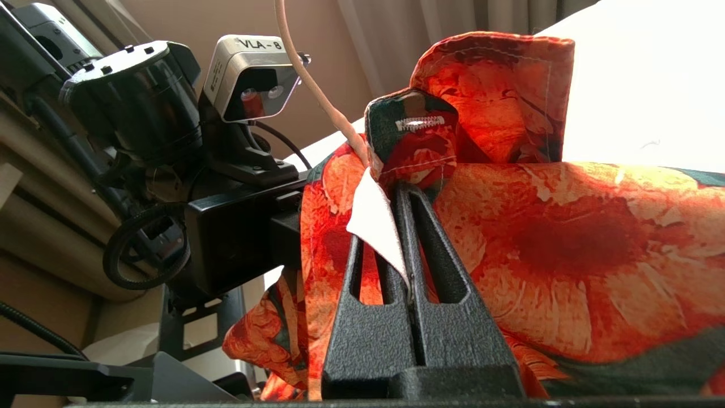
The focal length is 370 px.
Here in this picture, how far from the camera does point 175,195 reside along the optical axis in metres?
0.251

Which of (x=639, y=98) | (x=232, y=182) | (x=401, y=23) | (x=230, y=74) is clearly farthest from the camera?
(x=401, y=23)

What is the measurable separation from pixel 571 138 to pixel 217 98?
0.612 m

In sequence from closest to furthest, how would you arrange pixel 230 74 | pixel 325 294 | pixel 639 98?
pixel 325 294 → pixel 230 74 → pixel 639 98

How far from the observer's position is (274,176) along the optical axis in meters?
0.220

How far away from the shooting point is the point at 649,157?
0.564 meters

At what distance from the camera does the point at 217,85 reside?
0.201 metres

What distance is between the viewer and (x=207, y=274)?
19.3 centimetres

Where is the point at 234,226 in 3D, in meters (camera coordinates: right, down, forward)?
(-0.071, 0.012, 0.199)

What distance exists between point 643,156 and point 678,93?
0.532 ft

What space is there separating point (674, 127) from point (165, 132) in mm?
724

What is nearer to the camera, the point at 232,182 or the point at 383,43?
the point at 232,182

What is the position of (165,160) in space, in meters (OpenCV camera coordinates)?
(-0.137, -0.031, 0.250)

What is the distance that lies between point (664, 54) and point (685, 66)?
1.99 inches

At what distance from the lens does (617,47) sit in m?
0.741

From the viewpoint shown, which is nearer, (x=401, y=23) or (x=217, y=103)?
(x=217, y=103)

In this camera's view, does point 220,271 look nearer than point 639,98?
Yes

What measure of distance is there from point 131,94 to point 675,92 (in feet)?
2.630

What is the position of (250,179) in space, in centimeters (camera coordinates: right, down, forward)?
(-6.8, -1.5, 21.8)

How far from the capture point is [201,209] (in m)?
0.185

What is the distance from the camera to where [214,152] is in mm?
233

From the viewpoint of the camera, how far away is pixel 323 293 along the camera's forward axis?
15.7 centimetres

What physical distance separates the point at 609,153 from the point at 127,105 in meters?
0.661
